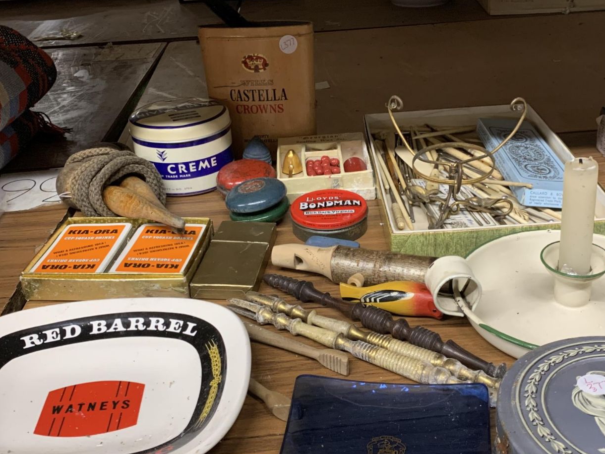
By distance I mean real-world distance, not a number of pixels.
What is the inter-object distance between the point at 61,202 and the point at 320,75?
60cm

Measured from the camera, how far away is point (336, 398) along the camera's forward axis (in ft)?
1.80

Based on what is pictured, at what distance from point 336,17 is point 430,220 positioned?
82 cm

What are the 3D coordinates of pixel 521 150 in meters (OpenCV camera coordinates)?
(0.28, -0.10, 0.85)

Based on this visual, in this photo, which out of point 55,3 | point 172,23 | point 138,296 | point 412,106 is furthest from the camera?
point 55,3

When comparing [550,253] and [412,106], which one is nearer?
[550,253]

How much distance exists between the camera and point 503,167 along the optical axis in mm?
824

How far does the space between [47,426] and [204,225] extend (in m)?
0.28

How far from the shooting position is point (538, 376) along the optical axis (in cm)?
46

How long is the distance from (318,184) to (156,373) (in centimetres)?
34

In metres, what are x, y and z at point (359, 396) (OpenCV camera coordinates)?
(0.05, 0.14, 0.55)

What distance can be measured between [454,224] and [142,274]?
0.34 m

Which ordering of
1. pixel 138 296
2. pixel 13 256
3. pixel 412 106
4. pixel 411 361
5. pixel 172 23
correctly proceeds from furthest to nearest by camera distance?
pixel 172 23
pixel 412 106
pixel 13 256
pixel 138 296
pixel 411 361

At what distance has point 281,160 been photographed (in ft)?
2.93

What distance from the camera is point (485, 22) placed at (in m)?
1.39

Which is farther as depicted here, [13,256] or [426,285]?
[13,256]

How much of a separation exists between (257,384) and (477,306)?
0.71 feet

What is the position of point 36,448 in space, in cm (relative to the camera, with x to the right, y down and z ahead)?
(-21, 17, 53)

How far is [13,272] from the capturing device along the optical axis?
2.56ft

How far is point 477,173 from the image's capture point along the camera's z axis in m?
0.84

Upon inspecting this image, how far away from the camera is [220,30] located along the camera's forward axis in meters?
0.88

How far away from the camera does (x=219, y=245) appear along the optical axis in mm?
745

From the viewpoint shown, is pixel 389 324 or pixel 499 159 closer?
pixel 389 324
